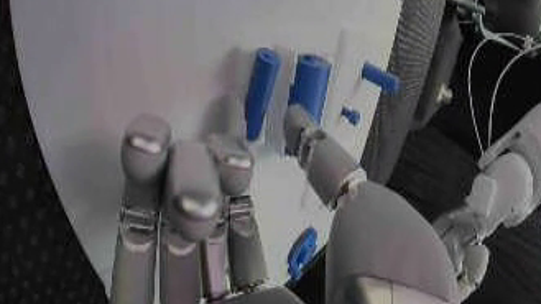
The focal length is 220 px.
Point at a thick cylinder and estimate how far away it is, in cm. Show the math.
Position in the image: (313, 82)
Opposite edges: (293, 84), (327, 92)
Span in pixels = sqrt((327 - 293)^2 + (92 - 84)^2) = 35 px
Physical span: about 2.4 cm
Depth = focal length * physical span / span in pixels = 220 * 2.4 / 35 = 15.1 cm
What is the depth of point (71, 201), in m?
0.088
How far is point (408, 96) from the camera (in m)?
0.459
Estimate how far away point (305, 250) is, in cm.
30.9
